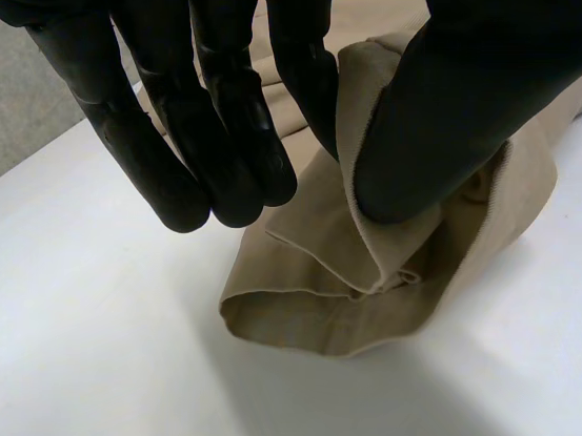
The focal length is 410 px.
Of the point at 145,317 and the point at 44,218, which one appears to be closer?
the point at 145,317

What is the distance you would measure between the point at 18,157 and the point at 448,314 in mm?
623

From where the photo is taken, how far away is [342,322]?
0.593 ft

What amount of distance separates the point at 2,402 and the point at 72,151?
351 millimetres

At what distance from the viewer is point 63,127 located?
1.933 feet

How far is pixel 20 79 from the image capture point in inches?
21.51

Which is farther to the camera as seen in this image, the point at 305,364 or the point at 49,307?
the point at 49,307

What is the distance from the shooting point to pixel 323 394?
0.166m

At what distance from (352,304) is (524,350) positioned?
2.66 inches

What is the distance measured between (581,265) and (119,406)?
218 mm

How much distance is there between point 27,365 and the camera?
24.7 centimetres

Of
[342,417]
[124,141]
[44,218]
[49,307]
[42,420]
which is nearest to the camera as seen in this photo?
[124,141]

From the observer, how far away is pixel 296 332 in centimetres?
18.8

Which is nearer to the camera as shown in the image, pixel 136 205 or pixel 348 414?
pixel 348 414

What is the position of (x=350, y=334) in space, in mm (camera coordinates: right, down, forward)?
(25, 50, 174)

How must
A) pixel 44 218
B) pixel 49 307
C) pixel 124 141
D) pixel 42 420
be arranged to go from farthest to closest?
pixel 44 218 → pixel 49 307 → pixel 42 420 → pixel 124 141

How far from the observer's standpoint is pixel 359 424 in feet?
0.500

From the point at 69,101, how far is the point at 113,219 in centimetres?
34.1

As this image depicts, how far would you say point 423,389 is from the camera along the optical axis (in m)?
0.152

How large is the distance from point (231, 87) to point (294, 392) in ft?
0.404

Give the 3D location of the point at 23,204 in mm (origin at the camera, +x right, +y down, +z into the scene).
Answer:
(-292, -15, 443)

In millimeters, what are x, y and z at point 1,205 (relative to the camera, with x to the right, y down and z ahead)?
(-337, -15, 471)

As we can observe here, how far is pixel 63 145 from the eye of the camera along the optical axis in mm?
544
